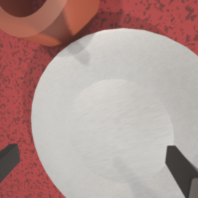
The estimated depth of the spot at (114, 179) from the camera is 6.6 in.
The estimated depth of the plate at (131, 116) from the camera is 5.8 in.
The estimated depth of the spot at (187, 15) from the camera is 4.7 in.
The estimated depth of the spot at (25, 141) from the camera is 8.6 in.
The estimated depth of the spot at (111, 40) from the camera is 5.2 in.
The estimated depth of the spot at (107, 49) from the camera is 5.4 in.
